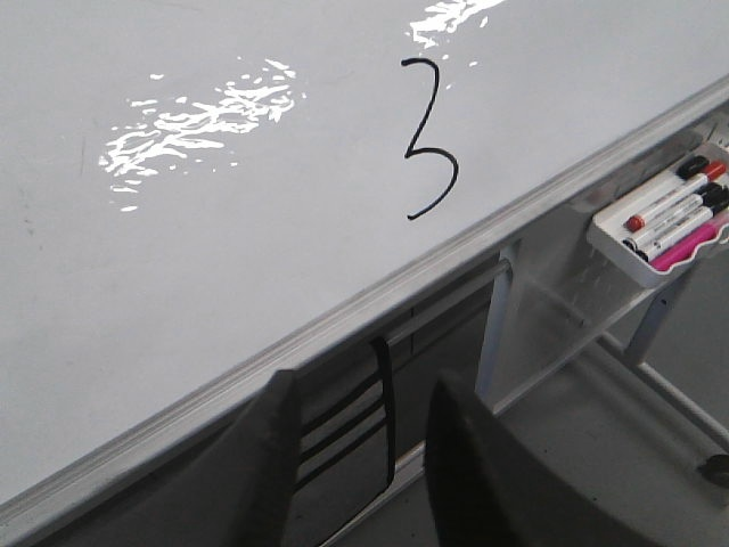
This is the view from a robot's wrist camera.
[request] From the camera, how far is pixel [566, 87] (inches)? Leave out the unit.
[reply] 14.7
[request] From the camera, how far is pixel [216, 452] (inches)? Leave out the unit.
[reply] 3.2
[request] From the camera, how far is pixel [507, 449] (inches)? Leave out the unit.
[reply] 3.3
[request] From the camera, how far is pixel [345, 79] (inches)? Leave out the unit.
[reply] 12.0
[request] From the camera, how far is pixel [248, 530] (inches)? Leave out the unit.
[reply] 2.5
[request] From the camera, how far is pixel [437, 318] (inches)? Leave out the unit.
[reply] 19.0
